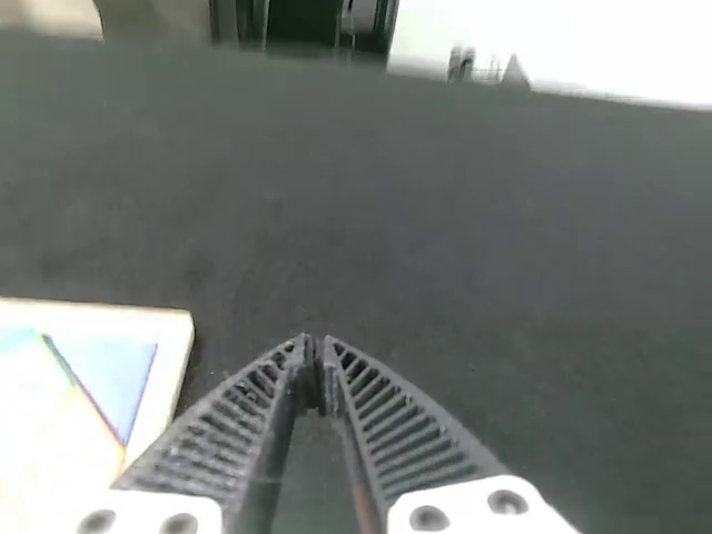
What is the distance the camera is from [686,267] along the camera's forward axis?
28.3 cm

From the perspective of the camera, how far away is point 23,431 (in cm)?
19.1

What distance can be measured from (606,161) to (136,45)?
34.3cm

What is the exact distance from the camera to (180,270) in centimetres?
24.8

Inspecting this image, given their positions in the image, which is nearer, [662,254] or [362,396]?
[362,396]

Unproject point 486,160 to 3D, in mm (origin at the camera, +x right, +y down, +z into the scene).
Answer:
(88, -64, 326)

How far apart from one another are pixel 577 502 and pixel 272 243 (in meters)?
0.179

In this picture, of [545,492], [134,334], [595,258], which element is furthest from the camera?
[595,258]

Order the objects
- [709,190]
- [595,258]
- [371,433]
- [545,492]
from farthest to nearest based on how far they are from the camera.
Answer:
1. [709,190]
2. [595,258]
3. [545,492]
4. [371,433]

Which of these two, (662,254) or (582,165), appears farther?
(582,165)

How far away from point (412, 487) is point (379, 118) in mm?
294

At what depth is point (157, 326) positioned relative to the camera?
22.3cm

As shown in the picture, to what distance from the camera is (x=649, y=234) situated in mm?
296

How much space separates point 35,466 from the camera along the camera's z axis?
0.184 metres

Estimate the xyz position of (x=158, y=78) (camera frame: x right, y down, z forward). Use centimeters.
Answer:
(-13.2, -12.5, 35.0)

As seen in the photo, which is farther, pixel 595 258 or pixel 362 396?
pixel 595 258

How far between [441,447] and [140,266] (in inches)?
7.86

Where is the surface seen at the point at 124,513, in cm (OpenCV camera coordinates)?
(-3.2, 3.6, 7.2)

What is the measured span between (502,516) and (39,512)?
0.169 m

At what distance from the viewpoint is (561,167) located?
32.9cm

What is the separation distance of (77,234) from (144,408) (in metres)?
0.110

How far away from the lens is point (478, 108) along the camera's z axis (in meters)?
0.363

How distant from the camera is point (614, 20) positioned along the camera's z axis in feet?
3.755
